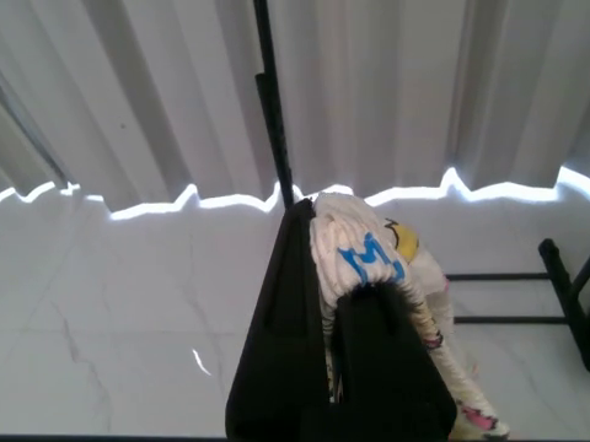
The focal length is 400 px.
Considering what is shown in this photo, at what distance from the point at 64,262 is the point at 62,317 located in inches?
9.29

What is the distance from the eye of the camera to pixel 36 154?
153.7 centimetres

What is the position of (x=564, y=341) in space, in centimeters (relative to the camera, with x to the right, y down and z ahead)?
(69.5, 31.3, 104.3)

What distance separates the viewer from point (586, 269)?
0.998 m

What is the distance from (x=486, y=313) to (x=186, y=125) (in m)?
1.082

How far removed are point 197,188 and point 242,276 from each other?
1.427 ft

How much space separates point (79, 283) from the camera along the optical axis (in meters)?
1.337

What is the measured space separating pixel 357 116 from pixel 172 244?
2.507 ft

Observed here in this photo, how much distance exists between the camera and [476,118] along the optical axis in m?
1.230

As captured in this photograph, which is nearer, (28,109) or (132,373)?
(132,373)

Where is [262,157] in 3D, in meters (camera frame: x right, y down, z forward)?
(-0.115, -0.217, 1.380)

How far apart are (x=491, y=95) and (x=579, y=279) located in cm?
55.0

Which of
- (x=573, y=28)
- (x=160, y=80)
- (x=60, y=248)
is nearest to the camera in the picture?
(x=573, y=28)

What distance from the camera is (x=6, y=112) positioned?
1400mm

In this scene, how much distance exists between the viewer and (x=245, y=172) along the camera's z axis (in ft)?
4.686

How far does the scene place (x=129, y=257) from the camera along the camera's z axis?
54.67 inches

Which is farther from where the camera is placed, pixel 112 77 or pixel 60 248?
pixel 60 248

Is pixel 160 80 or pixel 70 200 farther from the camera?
pixel 70 200

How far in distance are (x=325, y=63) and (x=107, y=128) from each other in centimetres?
75.0

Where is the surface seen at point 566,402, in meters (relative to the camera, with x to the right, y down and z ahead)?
(0.637, 0.428, 0.949)

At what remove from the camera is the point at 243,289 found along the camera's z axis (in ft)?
4.110

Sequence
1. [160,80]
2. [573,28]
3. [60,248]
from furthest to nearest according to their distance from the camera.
[60,248], [160,80], [573,28]

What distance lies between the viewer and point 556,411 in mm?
938
